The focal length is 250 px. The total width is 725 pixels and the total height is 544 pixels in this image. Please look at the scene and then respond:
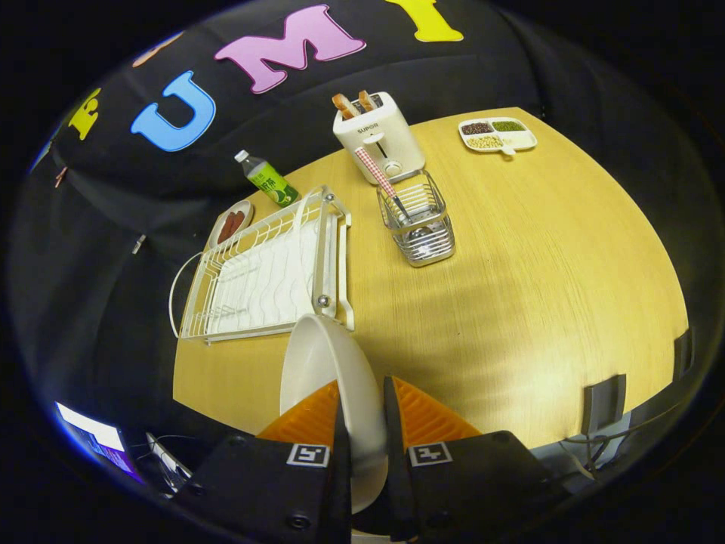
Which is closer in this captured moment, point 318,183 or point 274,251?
point 274,251

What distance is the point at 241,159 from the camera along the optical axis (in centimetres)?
44.0

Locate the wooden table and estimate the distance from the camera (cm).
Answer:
[545,287], 23.3 cm

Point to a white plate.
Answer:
(326, 370)

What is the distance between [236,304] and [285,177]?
0.500 meters

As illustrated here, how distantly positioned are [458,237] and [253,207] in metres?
0.646

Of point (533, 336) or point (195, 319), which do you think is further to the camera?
point (195, 319)

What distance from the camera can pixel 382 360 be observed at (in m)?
0.293

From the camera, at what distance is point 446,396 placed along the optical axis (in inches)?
9.09

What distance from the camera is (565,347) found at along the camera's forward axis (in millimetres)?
188

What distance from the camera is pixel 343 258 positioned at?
39.7cm

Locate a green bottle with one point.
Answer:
[267, 179]

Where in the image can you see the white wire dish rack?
(266,276)

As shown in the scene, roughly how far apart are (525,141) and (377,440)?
546mm

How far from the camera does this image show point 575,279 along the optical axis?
0.215 meters

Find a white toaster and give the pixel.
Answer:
(379,136)

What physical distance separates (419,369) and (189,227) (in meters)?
1.158

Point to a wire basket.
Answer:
(418,223)

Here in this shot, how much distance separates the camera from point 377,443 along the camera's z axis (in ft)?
0.267

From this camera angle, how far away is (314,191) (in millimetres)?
377

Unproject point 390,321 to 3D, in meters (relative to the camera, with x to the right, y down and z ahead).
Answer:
(0.036, 0.074, 0.318)

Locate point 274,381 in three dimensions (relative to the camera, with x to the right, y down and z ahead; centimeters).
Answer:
(-14.9, 20.7, 35.7)

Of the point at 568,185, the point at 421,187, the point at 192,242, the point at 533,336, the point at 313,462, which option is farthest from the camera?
the point at 192,242
